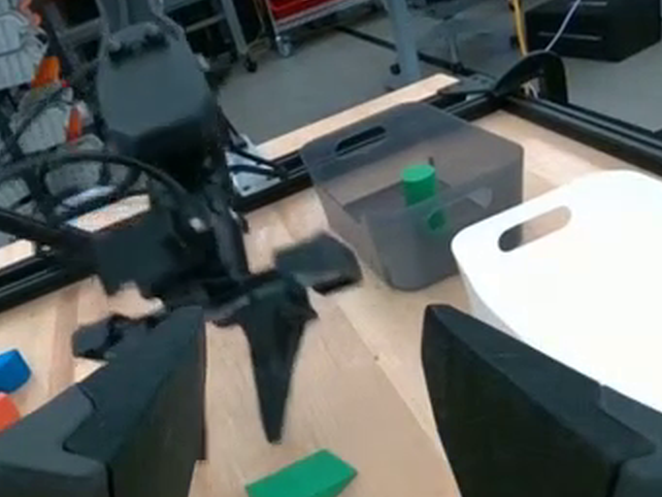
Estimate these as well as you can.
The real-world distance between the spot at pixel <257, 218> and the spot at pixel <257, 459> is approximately thirty-two centimetres.
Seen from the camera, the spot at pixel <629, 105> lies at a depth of two hundred thirty-nine centimetres.
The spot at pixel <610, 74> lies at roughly two hundred sixty-four centimetres from the camera.
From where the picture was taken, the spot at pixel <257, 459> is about forty-one centimetres away.
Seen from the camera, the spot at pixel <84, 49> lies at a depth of three hundred twenty-four centimetres.
